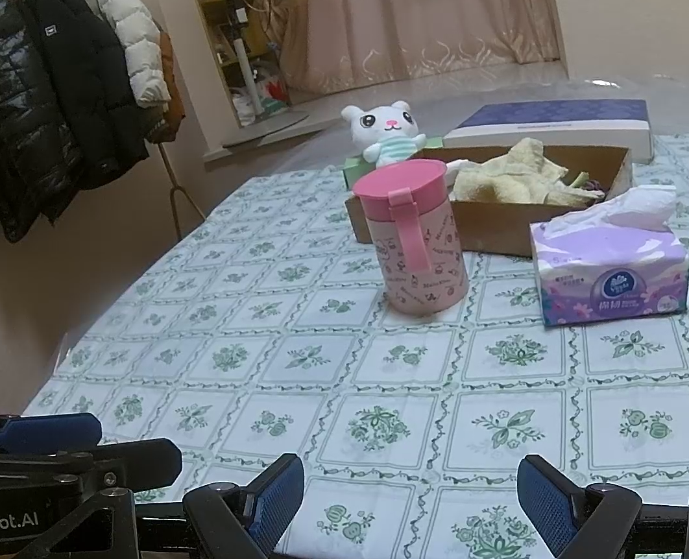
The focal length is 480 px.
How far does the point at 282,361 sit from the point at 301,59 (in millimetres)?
2309

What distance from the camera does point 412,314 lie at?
1.623 ft

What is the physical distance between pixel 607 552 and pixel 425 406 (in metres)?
0.319

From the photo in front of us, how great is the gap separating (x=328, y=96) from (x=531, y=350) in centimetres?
229.3

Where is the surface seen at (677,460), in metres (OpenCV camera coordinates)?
(0.214, 0.112, 0.243)

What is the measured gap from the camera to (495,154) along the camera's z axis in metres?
0.698

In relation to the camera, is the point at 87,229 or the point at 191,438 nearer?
the point at 191,438

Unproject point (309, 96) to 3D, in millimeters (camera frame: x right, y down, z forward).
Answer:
(-209, -1000, 2515)

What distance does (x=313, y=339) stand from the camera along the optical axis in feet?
1.645

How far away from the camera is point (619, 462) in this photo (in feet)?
0.860

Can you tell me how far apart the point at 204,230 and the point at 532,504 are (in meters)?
0.897

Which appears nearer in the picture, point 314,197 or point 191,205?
point 314,197

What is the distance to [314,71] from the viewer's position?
243.1 centimetres

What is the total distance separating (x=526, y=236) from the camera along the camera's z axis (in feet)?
1.646

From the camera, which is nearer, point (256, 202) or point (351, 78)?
point (256, 202)

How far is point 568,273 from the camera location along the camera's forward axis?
1.212 ft

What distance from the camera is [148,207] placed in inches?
70.37

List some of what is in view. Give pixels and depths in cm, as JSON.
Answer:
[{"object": "yellow cloth", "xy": [514, 174], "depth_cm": 55.9}, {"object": "purple tissue pack", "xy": [614, 268], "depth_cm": 35.6}, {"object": "white plush cat", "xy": [387, 135], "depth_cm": 81.4}, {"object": "pink lidded cup", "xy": [416, 235], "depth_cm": 43.4}, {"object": "blue-and-white flat box", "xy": [561, 126], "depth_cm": 73.0}, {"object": "brown cardboard box", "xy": [514, 222], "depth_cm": 50.1}]
